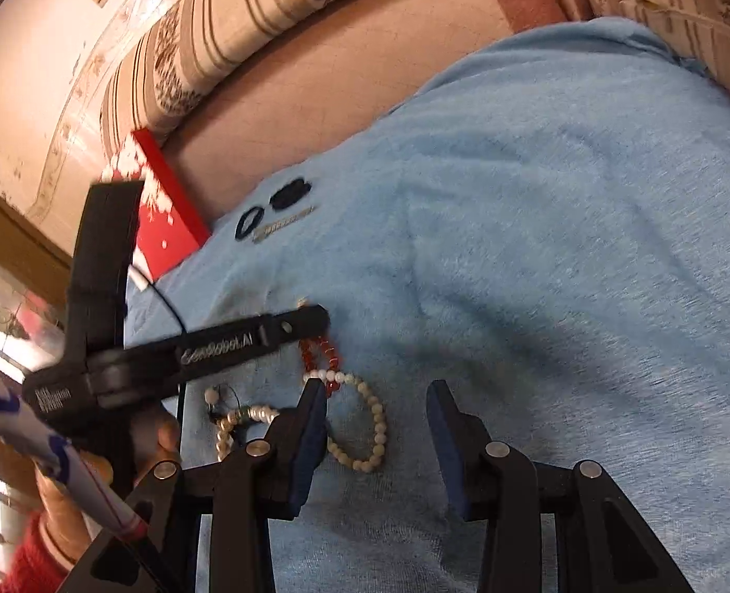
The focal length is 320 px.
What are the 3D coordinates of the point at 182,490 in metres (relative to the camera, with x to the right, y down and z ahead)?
(-0.047, 0.049, 0.061)

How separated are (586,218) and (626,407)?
0.329 feet

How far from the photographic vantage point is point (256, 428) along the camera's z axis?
19.8 centimetres

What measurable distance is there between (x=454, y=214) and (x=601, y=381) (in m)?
0.132

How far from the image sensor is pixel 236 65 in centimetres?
34.0

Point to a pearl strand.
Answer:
[240, 419]

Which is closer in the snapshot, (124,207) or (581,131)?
(124,207)

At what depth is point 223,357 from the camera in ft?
0.377

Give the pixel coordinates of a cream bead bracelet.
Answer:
[375, 414]

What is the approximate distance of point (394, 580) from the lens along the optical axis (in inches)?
3.99

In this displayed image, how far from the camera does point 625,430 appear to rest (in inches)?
3.37

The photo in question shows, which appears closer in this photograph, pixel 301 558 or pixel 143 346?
pixel 143 346

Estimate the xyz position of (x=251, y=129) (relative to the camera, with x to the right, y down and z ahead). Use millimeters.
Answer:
(-177, -257, 424)

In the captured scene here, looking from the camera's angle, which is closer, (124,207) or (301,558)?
(124,207)

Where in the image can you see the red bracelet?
[321,354]

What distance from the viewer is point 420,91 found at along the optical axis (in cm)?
35.3

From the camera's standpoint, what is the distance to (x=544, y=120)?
19.2 cm

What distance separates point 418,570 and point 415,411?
78 millimetres

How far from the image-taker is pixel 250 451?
0.074 meters

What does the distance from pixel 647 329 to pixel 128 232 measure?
225 millimetres
